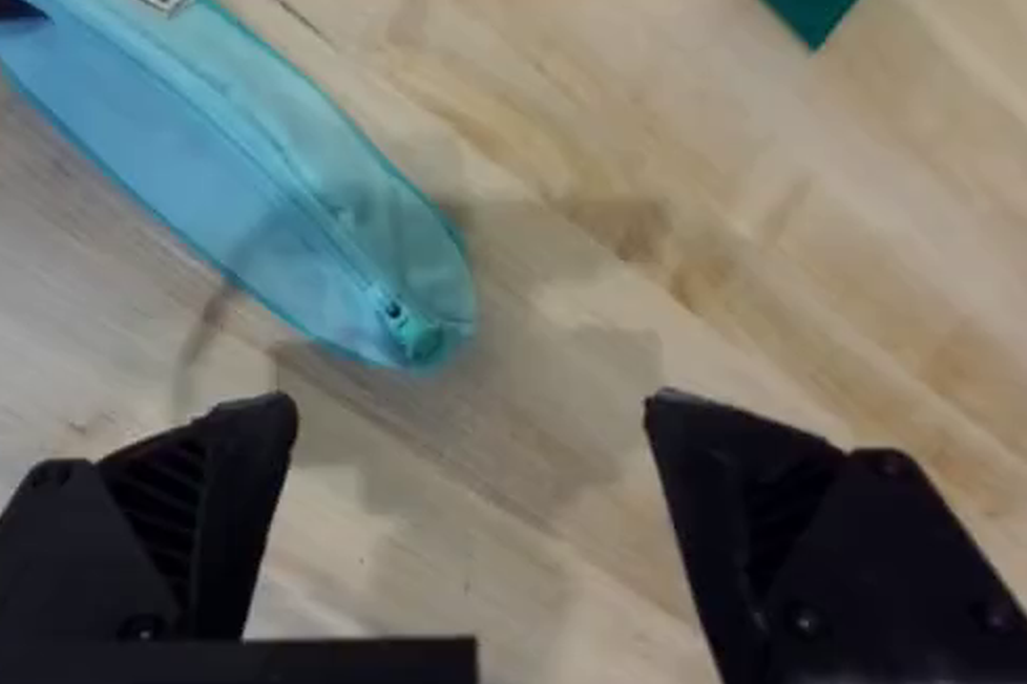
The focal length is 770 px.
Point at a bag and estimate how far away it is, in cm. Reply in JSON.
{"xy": [204, 162], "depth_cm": 27.3}
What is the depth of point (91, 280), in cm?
34.2
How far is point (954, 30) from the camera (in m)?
0.384
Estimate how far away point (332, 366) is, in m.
0.366
